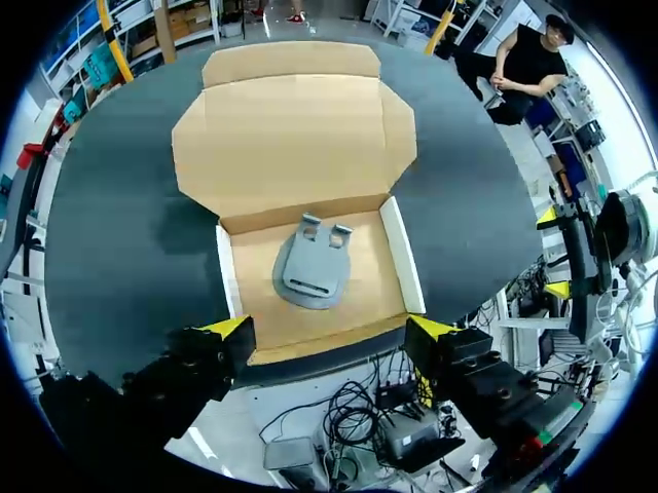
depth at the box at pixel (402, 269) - 10 in
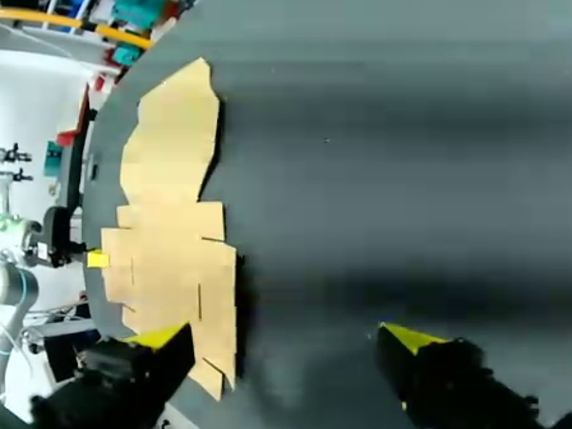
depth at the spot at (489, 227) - 5 in
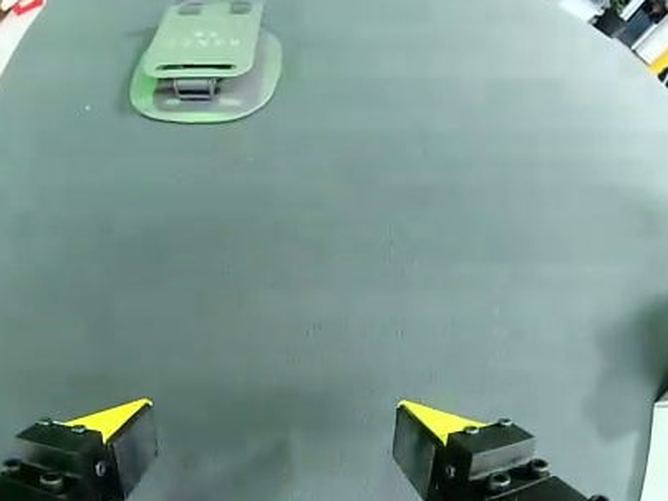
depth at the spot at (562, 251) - 7 in
